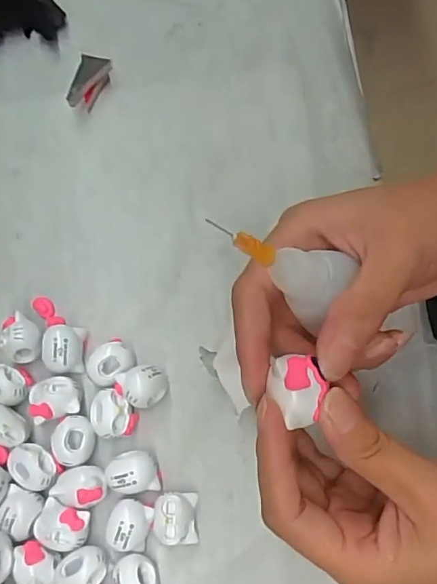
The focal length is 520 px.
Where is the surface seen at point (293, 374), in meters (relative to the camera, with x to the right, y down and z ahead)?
(0.025, 0.028, 0.170)

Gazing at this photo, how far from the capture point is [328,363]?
6.76 inches

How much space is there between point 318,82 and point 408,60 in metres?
1.342

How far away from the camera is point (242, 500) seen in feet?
0.815

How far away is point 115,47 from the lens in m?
0.362

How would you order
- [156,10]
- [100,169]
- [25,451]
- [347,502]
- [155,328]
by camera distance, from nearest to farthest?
[347,502] → [25,451] → [155,328] → [100,169] → [156,10]

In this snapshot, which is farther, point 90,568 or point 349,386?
point 90,568

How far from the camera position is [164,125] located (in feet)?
1.108

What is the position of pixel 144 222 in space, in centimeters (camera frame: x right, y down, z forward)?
(-4.1, -3.8, 31.4)

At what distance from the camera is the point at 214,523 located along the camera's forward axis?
0.248 meters

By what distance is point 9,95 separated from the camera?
0.368 m

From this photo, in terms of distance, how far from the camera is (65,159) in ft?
1.097

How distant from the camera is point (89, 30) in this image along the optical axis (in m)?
0.371

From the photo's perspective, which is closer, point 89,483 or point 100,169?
point 89,483

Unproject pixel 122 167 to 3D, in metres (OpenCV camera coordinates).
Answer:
(-0.055, -0.070, 0.329)

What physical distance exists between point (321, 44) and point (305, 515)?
299mm

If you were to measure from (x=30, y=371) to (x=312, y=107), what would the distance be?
224 mm

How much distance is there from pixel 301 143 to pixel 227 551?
230 millimetres

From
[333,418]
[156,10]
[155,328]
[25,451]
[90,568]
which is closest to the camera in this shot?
[333,418]

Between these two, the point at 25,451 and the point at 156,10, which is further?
the point at 156,10

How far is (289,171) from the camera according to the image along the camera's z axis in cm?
31.2

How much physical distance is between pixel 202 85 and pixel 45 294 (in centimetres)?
16.0

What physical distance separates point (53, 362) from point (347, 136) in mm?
210
